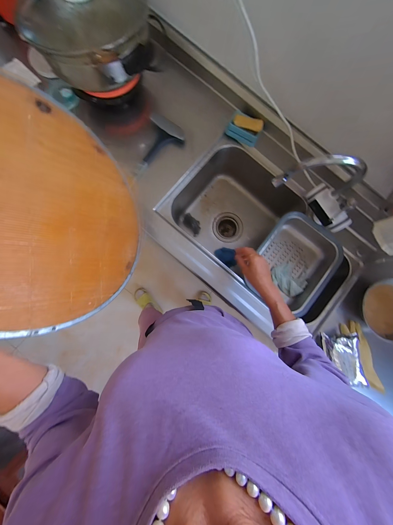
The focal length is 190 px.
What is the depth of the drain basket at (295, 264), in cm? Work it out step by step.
Edges: (334, 237), (285, 302)
True span ≈ 31.3 cm
Span in pixels = √((334 − 285)² + (302 − 237)²) = 81 px
Depth = focal length × true span / span in pixels = 190 × 31.3 / 81 = 73.4 cm
